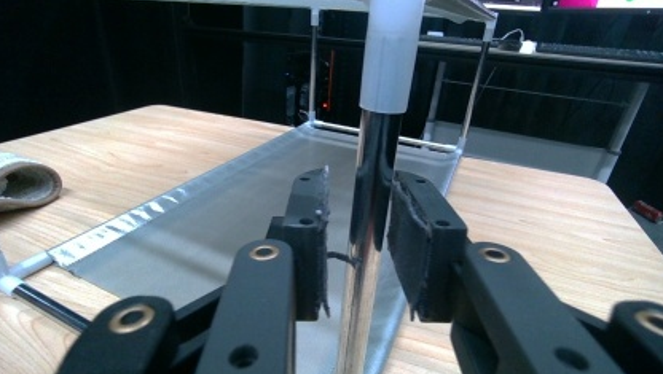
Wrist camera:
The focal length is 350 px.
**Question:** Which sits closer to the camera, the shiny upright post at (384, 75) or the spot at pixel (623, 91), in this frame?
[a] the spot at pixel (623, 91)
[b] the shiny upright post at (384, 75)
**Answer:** [b]

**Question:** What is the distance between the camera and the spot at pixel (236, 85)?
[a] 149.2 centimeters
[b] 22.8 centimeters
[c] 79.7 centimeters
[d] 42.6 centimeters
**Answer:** [a]

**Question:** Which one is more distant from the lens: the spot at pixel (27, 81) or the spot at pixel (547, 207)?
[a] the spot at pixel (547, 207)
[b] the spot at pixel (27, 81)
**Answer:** [b]

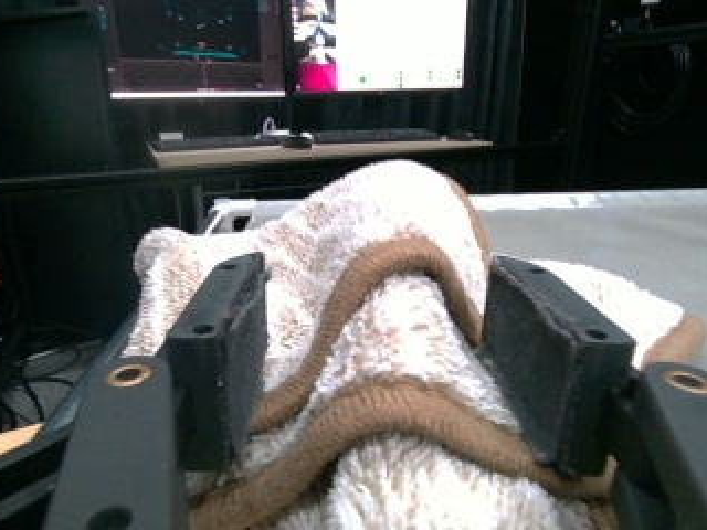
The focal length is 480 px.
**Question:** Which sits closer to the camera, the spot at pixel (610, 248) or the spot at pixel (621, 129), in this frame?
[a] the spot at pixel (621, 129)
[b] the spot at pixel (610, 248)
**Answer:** [b]

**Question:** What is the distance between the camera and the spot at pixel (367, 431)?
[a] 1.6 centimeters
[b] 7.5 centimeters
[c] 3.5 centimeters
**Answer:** [b]

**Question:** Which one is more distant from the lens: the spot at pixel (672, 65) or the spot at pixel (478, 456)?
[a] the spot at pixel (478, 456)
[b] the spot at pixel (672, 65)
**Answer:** [b]

